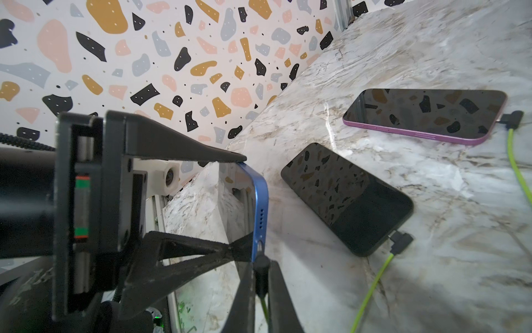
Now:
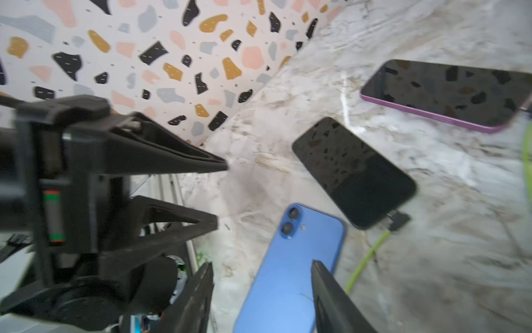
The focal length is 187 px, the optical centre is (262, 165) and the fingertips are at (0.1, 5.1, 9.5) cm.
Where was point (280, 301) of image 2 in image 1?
out of view
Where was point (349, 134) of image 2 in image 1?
[337, 157]
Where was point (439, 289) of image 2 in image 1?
[461, 321]
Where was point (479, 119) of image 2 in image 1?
[460, 133]
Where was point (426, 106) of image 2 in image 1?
[407, 125]
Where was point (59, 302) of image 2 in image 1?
out of view
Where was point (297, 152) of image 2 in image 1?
[287, 179]
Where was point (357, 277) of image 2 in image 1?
[363, 315]
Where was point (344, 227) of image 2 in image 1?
[343, 256]
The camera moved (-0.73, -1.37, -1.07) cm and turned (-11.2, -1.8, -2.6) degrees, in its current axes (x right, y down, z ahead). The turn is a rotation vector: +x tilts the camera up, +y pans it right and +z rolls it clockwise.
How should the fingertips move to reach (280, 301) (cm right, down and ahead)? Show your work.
Same point in image 1: out of view, so can't triangulate
Depth ≈ 18.7 cm
Right of the camera ≈ 1.8 cm
Down from the camera ≈ 12.7 cm
From the fingertips = (right, down, depth) - fingertips = (1.8, 12.7, 18.7) - (0.1, 5.1, 9.5) = (1.7, 7.6, 9.2) cm
Between the fingers? no
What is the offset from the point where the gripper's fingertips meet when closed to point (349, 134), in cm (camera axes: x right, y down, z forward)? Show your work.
Same point in image 1: (337, 157)
Lens distortion: small, but non-square pixels can throw off triangulation
Depth ≈ 24.0 cm
Right of the camera ≈ 11.2 cm
Down from the camera ≈ -3.7 cm
From the fingertips = (right, down, depth) - fingertips = (11.2, -3.7, 24.0) - (0.1, 5.1, 9.5) = (11.1, -8.8, 14.5) cm
Between the fingers? no
